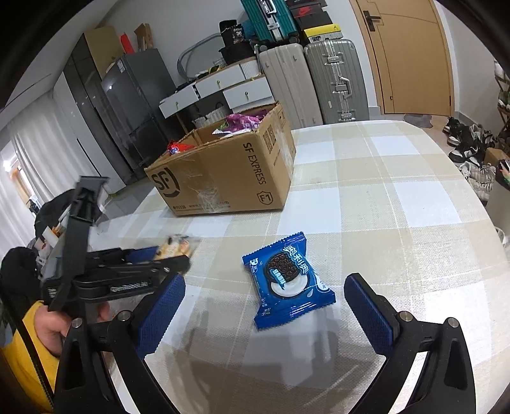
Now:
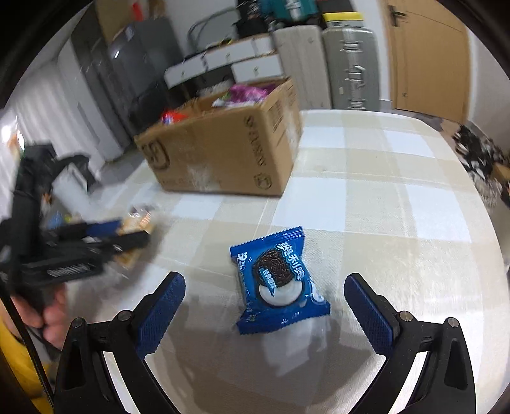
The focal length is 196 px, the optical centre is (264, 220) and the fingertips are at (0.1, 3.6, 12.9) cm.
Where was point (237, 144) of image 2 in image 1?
[239, 168]
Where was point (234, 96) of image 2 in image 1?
[231, 125]
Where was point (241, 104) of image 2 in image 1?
[238, 132]
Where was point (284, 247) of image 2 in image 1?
[289, 250]
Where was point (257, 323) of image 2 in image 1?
[272, 315]
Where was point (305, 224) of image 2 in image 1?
[306, 230]
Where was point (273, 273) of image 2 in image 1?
[282, 271]
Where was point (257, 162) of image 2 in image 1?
[258, 181]
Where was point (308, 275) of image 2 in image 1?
[312, 269]
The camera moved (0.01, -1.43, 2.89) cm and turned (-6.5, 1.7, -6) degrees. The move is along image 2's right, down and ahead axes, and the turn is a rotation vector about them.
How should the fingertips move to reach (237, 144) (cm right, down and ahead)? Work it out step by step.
In image 1: (239, 168)
Lens distortion: small
With the camera's turn undone = (239, 168) rotated by (6.5, -1.7, 6) degrees = (239, 140)
Shift in y = 140 - 144 = -4 px, too small to triangulate
Depth: about 19.4 cm
Right of the camera: about -2.8 cm
Down from the camera: about -8.0 cm
Offset = (right, down, depth) - fingertips = (-2.8, -8.0, 19.4) - (0.1, 3.6, 12.9) = (-2.9, -11.6, 6.5) cm
Would the fingertips close on that exact spot? no
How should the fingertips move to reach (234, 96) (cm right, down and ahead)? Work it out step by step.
In image 1: (231, 125)
Lens distortion: too large to triangulate
Depth: about 23.9 cm
Right of the camera: about -4.3 cm
Down from the camera: about -17.9 cm
Offset = (right, down, depth) - fingertips = (-4.3, -17.9, 23.9) - (0.1, 3.6, 12.9) = (-4.4, -21.5, 11.0) cm
Would the fingertips close on that exact spot? no
